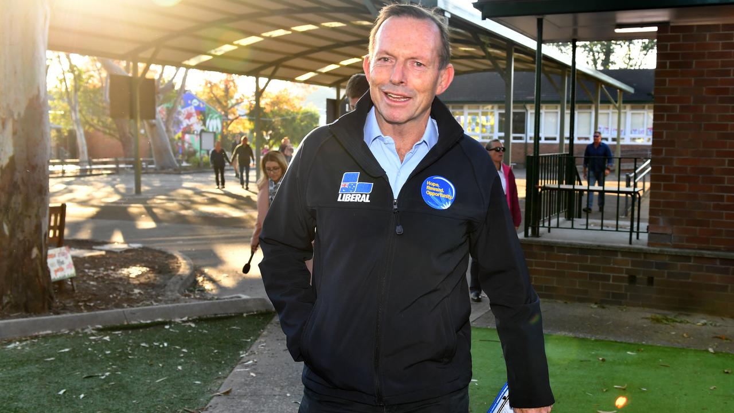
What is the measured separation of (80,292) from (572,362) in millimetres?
5194

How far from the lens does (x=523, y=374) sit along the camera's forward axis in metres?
2.33

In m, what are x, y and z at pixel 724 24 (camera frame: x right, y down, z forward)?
(3.69, -1.87, 7.62)

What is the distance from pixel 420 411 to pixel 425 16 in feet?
4.03

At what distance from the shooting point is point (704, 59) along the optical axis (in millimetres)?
7711

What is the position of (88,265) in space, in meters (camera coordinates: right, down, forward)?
(-3.60, 0.77, 9.55)

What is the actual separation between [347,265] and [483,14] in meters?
6.66

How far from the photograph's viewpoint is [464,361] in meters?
2.35

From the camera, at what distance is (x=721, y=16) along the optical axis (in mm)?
7414

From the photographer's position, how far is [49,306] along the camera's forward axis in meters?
7.32

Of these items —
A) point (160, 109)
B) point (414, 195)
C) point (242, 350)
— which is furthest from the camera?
point (160, 109)

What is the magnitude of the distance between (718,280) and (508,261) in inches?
248

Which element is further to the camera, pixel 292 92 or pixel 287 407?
pixel 292 92

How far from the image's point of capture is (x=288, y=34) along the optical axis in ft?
58.5

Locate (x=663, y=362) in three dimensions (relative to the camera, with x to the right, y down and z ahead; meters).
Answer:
(2.47, 1.31, 6.18)

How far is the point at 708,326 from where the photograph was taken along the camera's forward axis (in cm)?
738

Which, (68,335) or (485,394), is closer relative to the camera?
(485,394)

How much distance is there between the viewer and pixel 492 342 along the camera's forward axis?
6746 mm

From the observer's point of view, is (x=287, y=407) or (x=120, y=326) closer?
(x=287, y=407)

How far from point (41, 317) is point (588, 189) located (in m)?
6.53

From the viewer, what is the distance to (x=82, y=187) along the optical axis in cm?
2816

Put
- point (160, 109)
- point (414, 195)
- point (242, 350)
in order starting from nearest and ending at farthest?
point (414, 195)
point (242, 350)
point (160, 109)

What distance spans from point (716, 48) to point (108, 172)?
37.4 m
